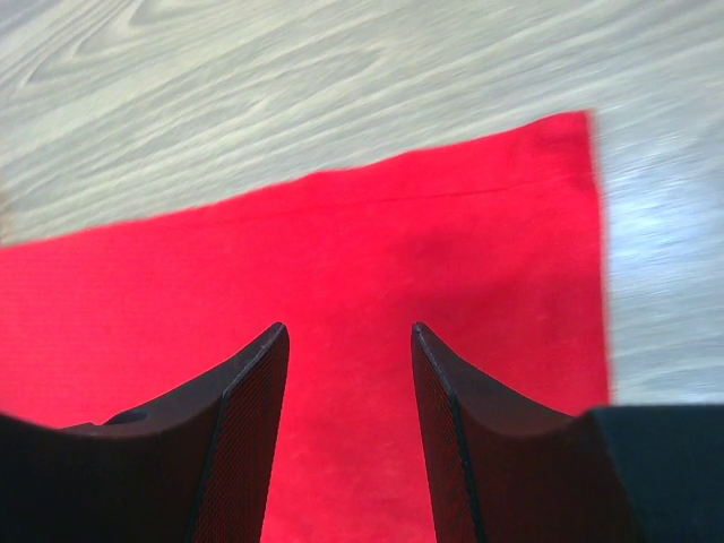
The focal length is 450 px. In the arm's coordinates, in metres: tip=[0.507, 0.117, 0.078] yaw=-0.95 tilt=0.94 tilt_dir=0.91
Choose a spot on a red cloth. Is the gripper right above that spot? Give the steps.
Red cloth: pixel (471, 238)
Spot straight below the gripper: (398, 318)
Gap right in the picture ~ 0.034 m
Gap up in the picture ~ 0.035 m
Picture right, in the arm's axes = (cos(yaw), sin(yaw)) = (cos(-0.95), sin(-0.95)) = (0.582, -0.813)
Picture up, in the arm's axes = (-sin(yaw), cos(yaw)) = (0.813, 0.582)
Move = gap right * picture right + gap up * picture up = 0.034 * (0.582, -0.813) + 0.035 * (0.813, 0.582) = (0.048, -0.007) m
Target = tip + move = (0.507, 0.117) + (0.048, -0.007) = (0.555, 0.110) m
Distance to move = sqrt(0.048**2 + (-0.007)**2) = 0.049 m
Lined up (within 0.02 m)? 0.049 >= 0.02, so no
